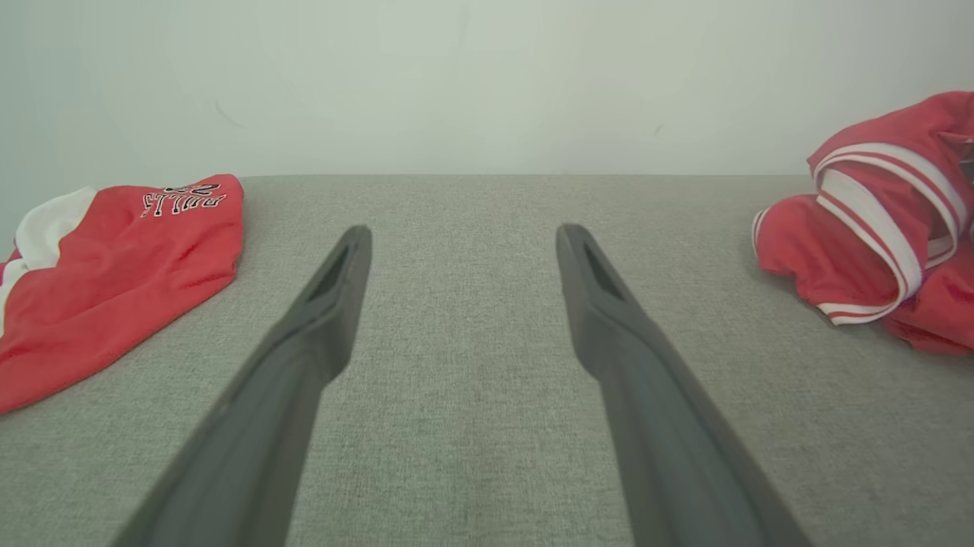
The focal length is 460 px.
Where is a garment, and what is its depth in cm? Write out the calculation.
Location: (922, 234)
Opposite edges: (899, 337), (967, 92)
Span in the image = √((967 - 899)² + (337 - 92)²) = 254 px
Physical span ≈ 14.9 cm
Depth = focal length × physical span / span in the image = 460 × 14.9 / 254 = 27.0 cm
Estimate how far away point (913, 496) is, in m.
0.192
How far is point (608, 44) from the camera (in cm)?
58.8
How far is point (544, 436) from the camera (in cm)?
21.7
